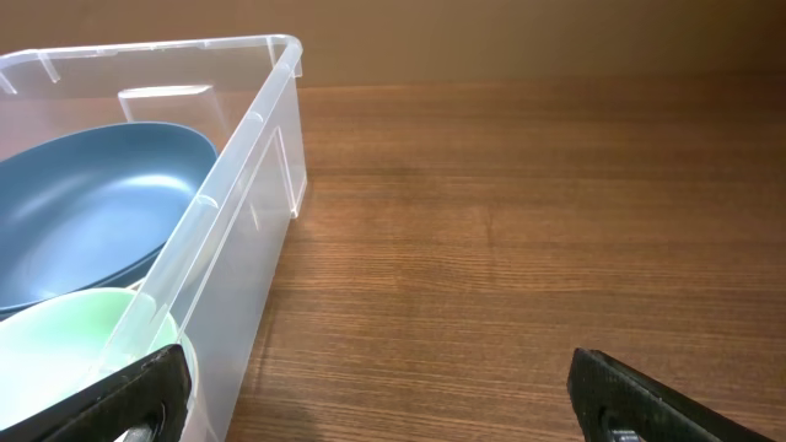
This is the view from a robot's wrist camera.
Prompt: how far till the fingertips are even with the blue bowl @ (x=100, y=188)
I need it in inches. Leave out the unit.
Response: 10.5

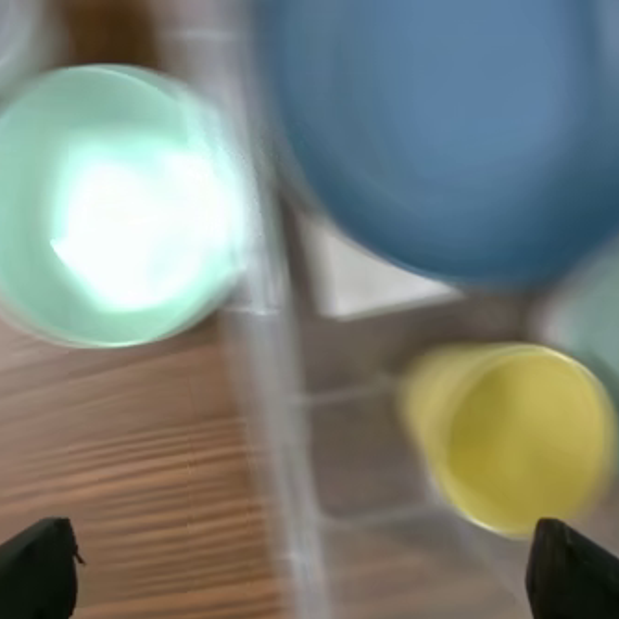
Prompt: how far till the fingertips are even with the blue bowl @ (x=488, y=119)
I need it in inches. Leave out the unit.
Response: 10.3

